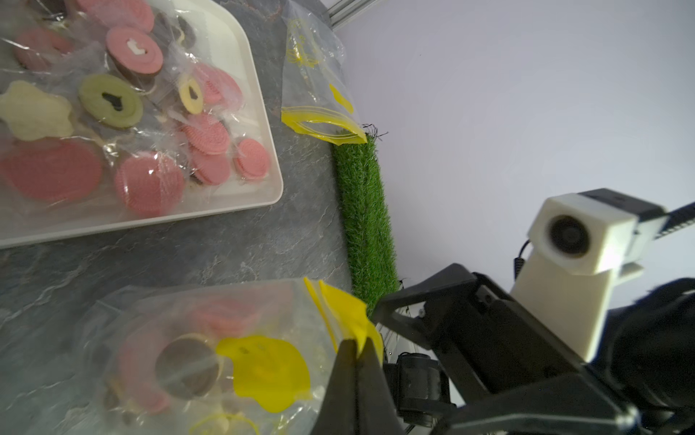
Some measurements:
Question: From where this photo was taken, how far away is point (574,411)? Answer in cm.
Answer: 9.9 centimeters

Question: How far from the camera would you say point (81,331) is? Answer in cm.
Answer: 16.1 centimeters

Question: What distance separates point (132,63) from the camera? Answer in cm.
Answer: 17.2 centimeters

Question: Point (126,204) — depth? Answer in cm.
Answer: 17.7 centimeters

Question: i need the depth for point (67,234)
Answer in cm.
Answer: 15.4 centimeters

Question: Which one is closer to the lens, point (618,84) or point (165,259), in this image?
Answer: point (165,259)

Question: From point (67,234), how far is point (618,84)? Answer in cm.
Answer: 81.3 centimeters

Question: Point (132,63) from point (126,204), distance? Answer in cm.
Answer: 9.3 centimeters

